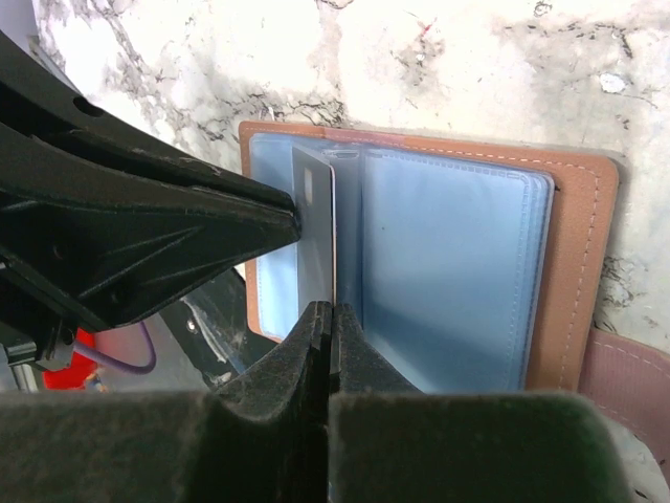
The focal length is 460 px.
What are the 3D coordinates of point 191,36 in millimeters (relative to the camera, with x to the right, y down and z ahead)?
(-73, -110, 233)

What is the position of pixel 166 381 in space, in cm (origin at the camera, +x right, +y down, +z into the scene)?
(-15.9, 12.4, 43.4)

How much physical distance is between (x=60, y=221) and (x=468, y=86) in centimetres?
13.0

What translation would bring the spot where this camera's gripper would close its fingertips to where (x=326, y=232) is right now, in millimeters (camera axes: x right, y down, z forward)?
(-3, -26, 8)

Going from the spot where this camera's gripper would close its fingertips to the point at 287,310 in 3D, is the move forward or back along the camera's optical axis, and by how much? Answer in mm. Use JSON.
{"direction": "forward", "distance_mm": 45}

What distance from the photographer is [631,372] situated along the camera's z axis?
0.327 ft

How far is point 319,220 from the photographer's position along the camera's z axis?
6.30 inches

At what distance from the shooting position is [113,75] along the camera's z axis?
35.1cm

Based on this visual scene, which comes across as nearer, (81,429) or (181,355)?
(81,429)

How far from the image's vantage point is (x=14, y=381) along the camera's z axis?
2180 millimetres

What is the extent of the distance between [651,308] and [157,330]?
15.73 inches

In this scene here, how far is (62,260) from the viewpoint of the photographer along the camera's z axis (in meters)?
0.149

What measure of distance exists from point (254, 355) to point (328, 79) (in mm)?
169

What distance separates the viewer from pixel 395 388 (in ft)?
0.254

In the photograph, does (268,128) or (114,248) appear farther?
(268,128)

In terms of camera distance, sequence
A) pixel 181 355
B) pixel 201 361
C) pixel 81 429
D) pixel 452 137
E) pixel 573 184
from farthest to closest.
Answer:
pixel 181 355
pixel 201 361
pixel 452 137
pixel 573 184
pixel 81 429

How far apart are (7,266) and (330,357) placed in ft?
0.341

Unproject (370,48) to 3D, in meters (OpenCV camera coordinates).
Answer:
(0.011, -0.063, 0.141)

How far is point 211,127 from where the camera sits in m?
0.241

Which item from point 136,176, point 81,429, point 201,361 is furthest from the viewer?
point 201,361

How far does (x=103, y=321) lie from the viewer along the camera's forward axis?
16.5 cm

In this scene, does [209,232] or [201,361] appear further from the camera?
[201,361]

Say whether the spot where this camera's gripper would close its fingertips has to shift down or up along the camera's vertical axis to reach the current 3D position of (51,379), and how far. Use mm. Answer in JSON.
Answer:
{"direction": "down", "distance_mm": 197}

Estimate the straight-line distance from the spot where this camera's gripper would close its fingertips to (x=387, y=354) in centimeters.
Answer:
2.4

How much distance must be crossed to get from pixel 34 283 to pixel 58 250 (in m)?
0.012

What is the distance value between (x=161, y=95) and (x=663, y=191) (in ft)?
0.899

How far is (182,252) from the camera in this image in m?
0.166
